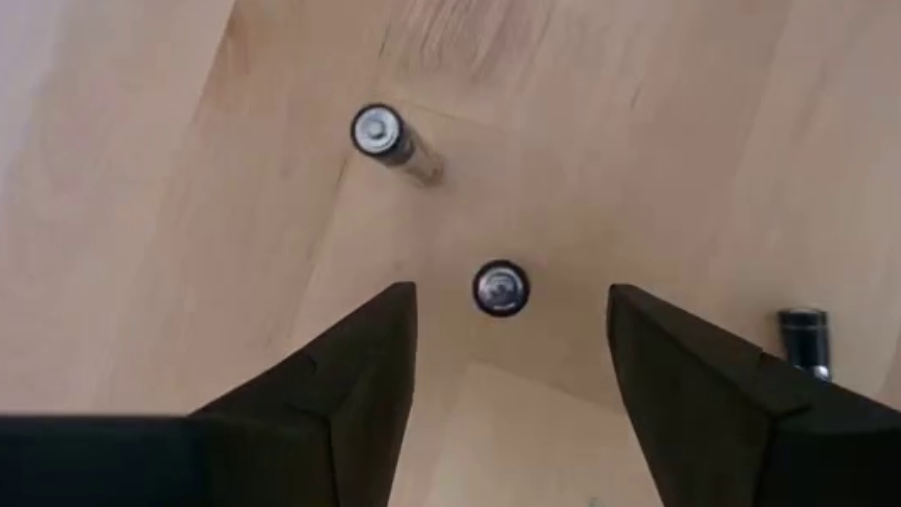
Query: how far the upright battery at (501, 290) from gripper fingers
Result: 1.6 cm
